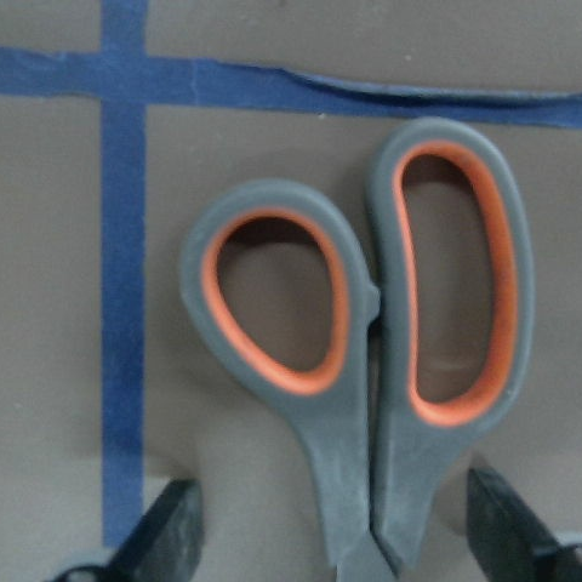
**Question:** So, is the handle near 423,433 currently left of my fingers? Answer in JSON.
**Answer:** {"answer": false}

**Question:** Considering only vertical motion in the image, which direction moves the gripper toward the handle? Answer in JSON.
**Answer:** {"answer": "up"}

**Question:** From the handle near 423,433 to the scissors near 372,524: what is the 3D move in camera-relative left/right, up/down and forward/back? (Unit: centimeters) Use signs: + is right and up and forward. Answer in JSON.
**Answer:** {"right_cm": -1.1, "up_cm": -2.4, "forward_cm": 0.5}

